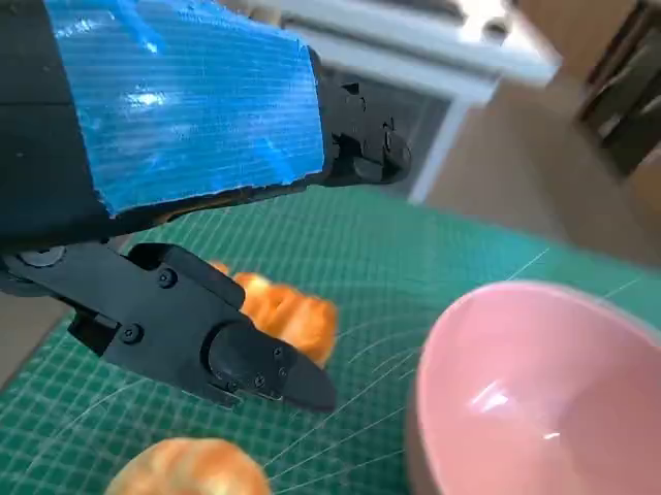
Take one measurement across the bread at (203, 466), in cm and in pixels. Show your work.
True size ≈ 6.3 cm
Edge pixels: (125, 466), (259, 466)
Size in pixels = 259 − 125 = 134 px
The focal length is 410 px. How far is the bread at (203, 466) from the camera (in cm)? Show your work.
Depth = focal length × true size ÷ size in pixels = 410 × 6.3 ÷ 134 = 19.3 cm
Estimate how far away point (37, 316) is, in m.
0.264
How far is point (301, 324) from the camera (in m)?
0.257
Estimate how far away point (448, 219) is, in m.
0.446
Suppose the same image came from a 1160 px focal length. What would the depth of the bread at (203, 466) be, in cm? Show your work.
Depth = focal length × true size ÷ size in pixels = 1160 × 6.3 ÷ 134 = 54.5 cm
